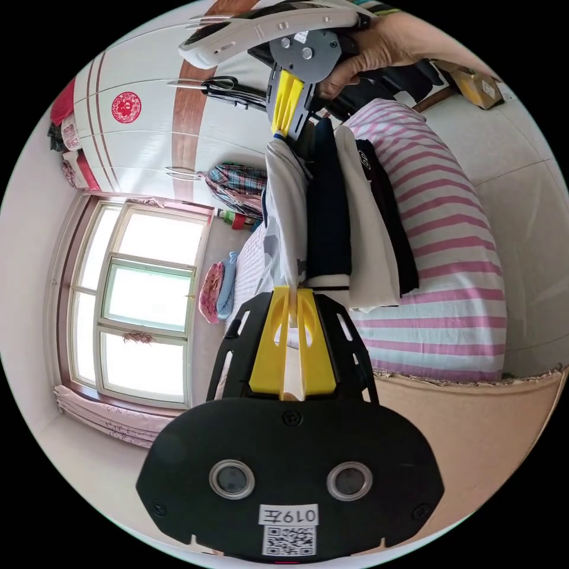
the depth at the point at (154, 371)?
a. 1.757 m
b. 1.131 m
a.

the depth at the point at (405, 180)?
a. 0.243 m
b. 0.083 m
c. 0.048 m
d. 0.142 m
a.

the depth at the point at (176, 395)?
a. 3.626 m
b. 0.475 m
c. 1.841 m
d. 0.935 m
c.

